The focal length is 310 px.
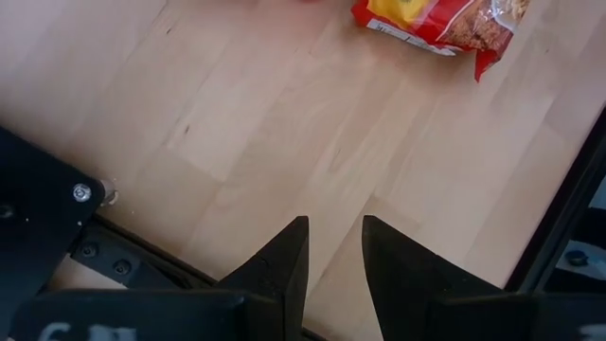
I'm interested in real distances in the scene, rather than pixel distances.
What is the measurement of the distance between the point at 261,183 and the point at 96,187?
0.096 metres

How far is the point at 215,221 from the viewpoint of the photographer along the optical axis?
0.206m

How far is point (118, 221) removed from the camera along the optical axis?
19.5 cm

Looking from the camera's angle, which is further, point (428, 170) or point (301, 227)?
point (428, 170)

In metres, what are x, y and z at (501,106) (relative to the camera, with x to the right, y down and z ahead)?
(0.156, -0.054, 0.243)

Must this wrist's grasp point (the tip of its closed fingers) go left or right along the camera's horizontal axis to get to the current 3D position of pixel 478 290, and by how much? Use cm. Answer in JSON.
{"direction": "right", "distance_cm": 2.3}

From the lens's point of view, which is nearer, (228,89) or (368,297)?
(228,89)

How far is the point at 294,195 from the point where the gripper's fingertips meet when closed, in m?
0.107

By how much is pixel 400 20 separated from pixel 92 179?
211 mm

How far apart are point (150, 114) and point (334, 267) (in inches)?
6.43

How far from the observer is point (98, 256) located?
171 mm

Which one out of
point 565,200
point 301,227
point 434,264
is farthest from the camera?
point 565,200

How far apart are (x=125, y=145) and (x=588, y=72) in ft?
1.204

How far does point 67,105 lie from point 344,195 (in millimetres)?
188

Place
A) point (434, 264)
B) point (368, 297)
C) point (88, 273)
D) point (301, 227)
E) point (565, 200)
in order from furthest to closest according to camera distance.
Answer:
point (565, 200), point (368, 297), point (88, 273), point (301, 227), point (434, 264)

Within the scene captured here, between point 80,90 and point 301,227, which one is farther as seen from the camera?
point 80,90

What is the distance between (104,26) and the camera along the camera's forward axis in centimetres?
19.1

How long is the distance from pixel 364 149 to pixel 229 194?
0.329ft

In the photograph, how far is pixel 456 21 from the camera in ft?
0.644

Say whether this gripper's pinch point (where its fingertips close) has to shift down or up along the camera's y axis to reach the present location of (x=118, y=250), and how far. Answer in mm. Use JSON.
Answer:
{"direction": "down", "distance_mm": 24}

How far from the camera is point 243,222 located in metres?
0.209

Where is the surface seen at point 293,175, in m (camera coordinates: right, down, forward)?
(-0.009, 0.001, 0.214)

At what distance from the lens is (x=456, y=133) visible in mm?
236

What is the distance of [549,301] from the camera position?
3.5 cm

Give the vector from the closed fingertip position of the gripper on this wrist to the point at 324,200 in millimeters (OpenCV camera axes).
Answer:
(3, 0, 109)

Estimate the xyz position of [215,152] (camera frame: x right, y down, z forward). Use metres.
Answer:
(-0.060, -0.015, 0.205)

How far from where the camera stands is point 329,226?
0.721 ft
